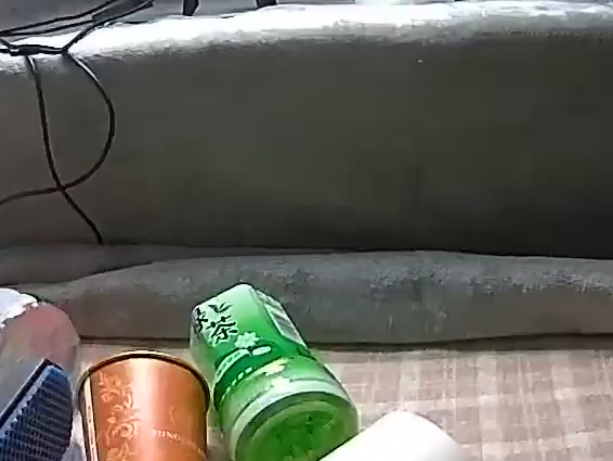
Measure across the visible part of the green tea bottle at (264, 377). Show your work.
True size ≈ 6.0 cm
Endpoints: (209, 415), (309, 348)
Size in the image = √((309 - 209)² + (415 - 348)²) = 120 px
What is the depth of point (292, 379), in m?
0.298
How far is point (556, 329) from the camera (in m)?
0.397
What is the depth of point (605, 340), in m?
0.393
